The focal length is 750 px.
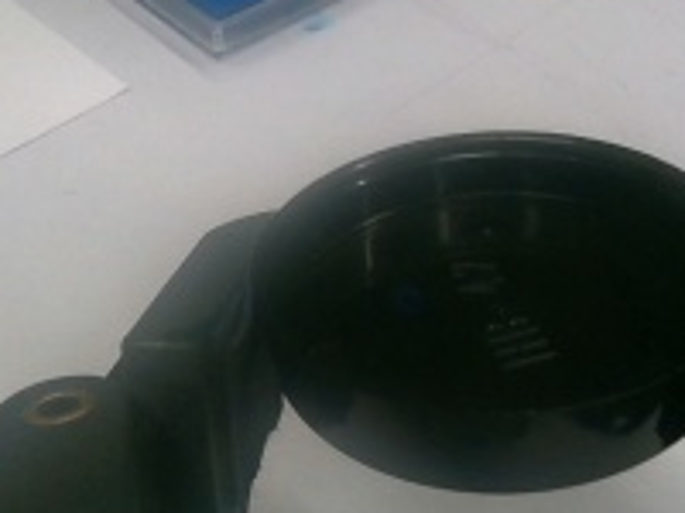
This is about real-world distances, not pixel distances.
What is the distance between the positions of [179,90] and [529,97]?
0.110 m

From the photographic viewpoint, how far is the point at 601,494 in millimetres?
157

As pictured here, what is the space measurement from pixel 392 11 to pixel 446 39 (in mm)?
23

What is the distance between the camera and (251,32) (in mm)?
236

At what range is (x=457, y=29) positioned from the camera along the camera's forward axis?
0.847 ft

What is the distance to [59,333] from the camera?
16.9cm

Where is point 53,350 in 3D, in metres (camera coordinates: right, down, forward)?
(-0.062, 0.020, 0.167)

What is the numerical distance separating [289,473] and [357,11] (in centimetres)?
16.6

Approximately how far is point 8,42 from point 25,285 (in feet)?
0.293

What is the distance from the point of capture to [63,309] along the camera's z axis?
0.173m

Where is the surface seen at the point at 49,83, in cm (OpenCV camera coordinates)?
(-8.2, -4.9, 21.8)

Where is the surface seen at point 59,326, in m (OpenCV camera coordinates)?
(-0.061, 0.015, 0.171)

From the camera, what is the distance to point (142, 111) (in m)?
0.216

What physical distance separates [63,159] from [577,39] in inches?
6.99

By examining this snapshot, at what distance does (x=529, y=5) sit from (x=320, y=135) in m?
0.112

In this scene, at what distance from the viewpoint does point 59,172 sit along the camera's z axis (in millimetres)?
198

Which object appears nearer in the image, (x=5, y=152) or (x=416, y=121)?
(x=5, y=152)

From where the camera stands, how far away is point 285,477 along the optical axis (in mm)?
154

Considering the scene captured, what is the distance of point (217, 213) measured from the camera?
7.69 inches
